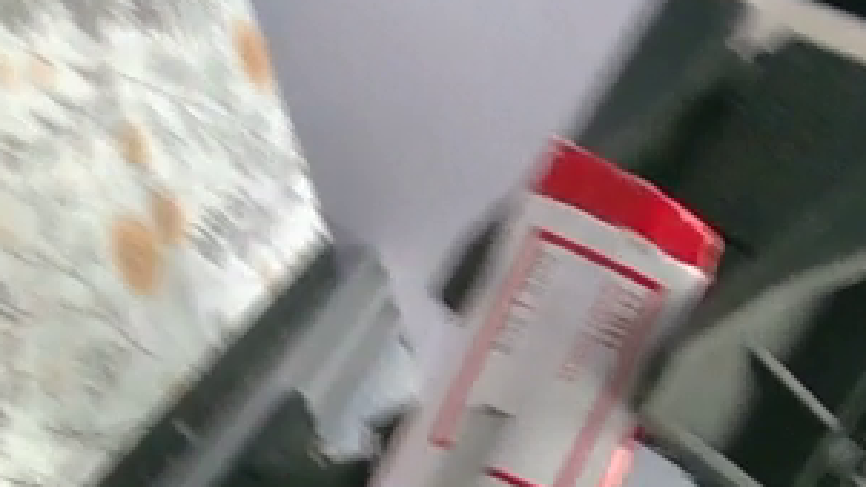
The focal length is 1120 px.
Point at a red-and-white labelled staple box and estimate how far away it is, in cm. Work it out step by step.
Location: (497, 479)
Opposite edges: (458, 352), (633, 450)
Apparent span = sqrt((633 - 458)**2 + (450 - 352)**2) = 201 px
True span ~ 3.4 cm
Depth = focal length * true span / apparent span = 1120 * 3.4 / 201 = 18.9 cm
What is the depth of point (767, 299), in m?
0.202
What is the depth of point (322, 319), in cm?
69.7
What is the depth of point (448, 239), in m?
0.791
